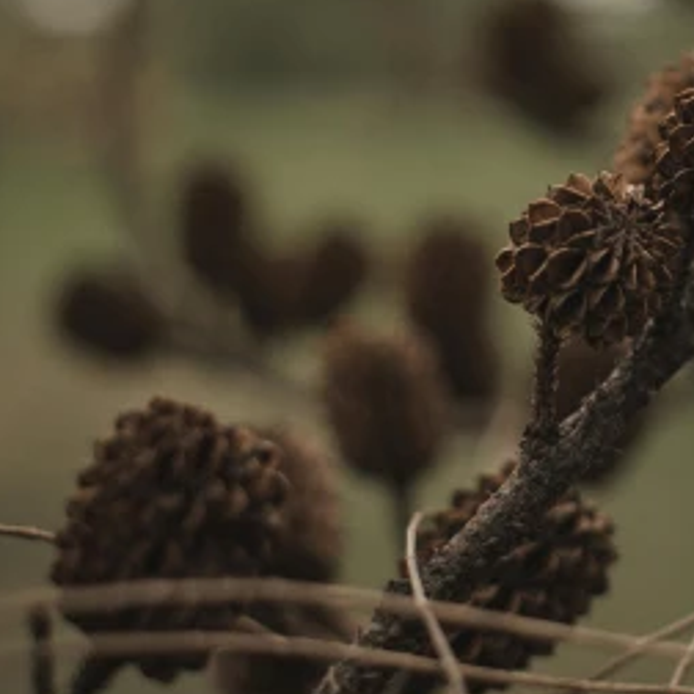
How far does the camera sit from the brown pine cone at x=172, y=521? 15.0 centimeters.
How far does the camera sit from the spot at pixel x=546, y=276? 15.8 centimeters.
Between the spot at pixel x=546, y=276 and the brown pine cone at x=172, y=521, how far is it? 3.0 centimeters.
